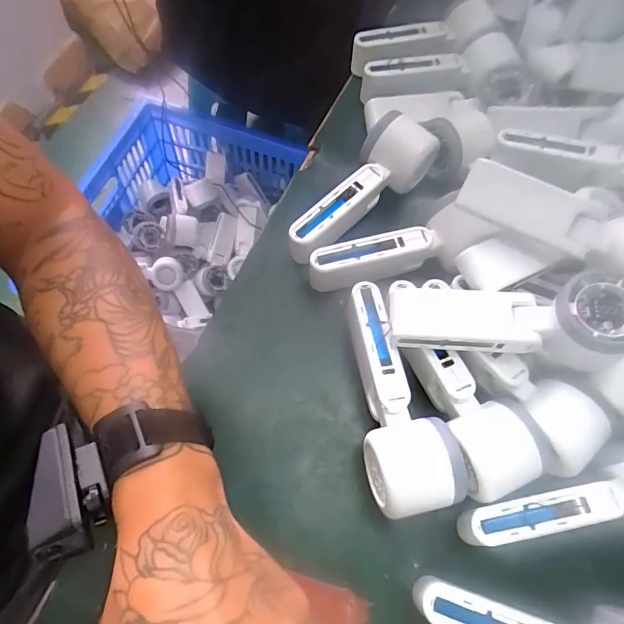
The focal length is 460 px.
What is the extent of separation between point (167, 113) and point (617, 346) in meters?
0.805

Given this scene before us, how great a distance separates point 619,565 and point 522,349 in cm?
15.7

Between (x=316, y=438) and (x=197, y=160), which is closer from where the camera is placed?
(x=316, y=438)

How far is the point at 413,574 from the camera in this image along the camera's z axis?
1.025 ft

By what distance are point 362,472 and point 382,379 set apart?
0.075 m

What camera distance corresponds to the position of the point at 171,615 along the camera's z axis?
0.197 m

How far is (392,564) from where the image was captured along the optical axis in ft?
1.032

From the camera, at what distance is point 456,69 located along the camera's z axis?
1.540 ft

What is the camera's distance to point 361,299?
1.148ft

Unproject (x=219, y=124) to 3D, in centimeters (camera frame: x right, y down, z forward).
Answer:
(-16.6, -33.7, 81.7)

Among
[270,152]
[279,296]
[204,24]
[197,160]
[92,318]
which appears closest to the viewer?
[92,318]

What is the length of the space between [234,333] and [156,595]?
200 millimetres

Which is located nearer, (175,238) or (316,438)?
(316,438)

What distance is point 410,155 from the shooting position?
39.4 centimetres

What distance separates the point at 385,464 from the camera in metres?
0.302

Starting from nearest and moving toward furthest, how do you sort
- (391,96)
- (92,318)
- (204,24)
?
(92,318) → (391,96) → (204,24)

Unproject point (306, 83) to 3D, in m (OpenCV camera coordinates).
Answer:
(-0.008, -0.341, 0.680)

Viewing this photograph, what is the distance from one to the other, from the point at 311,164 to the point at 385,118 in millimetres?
80

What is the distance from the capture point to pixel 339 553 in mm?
313

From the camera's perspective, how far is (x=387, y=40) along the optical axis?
454 mm

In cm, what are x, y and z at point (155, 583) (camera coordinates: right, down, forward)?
(-7.1, 12.3, 20.6)

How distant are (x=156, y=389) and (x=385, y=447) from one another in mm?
153

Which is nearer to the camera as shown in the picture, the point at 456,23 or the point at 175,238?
the point at 456,23
